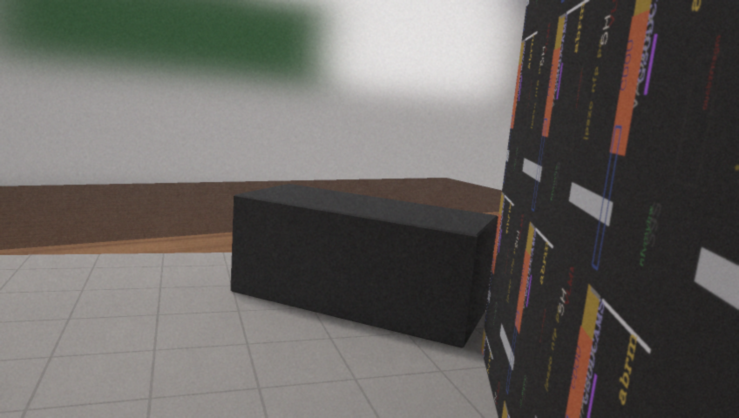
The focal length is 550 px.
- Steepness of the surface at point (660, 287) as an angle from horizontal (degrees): 90°
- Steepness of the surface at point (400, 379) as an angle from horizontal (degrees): 0°
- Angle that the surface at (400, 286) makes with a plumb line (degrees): 0°
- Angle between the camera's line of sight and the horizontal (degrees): 11°
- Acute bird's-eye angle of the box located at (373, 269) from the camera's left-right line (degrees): 23°
